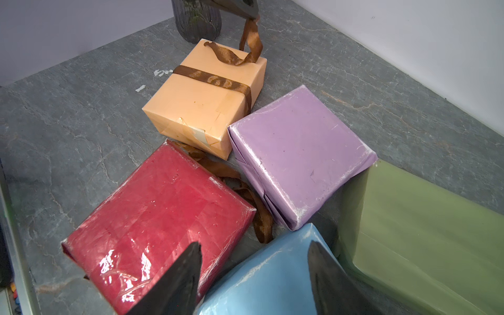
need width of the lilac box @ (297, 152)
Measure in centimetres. about 14.2 centimetres
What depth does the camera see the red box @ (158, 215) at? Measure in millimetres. about 181 millimetres
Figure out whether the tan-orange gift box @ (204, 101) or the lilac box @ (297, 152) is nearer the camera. the lilac box
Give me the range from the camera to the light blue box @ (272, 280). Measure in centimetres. about 16.0 centimetres
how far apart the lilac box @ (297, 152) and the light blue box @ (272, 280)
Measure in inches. about 4.9 inches
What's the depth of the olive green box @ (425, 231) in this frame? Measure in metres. about 0.197 metres
